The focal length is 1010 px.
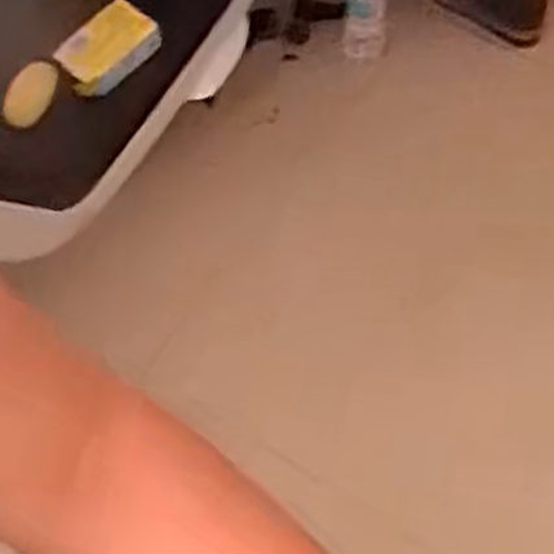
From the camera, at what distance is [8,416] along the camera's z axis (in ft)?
1.050

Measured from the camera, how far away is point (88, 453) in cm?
35.5

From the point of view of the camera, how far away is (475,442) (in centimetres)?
195.0

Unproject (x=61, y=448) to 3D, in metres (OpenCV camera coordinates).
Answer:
(-0.074, 0.059, 0.348)

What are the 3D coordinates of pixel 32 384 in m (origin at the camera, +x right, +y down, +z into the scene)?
(-0.081, 0.035, 0.335)

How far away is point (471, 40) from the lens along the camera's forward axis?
1.771m

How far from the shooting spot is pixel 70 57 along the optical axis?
4.028ft

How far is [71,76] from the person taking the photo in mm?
1219

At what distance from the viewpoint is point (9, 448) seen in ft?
1.063

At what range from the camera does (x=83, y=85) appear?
3.992 feet

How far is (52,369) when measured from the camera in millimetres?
344
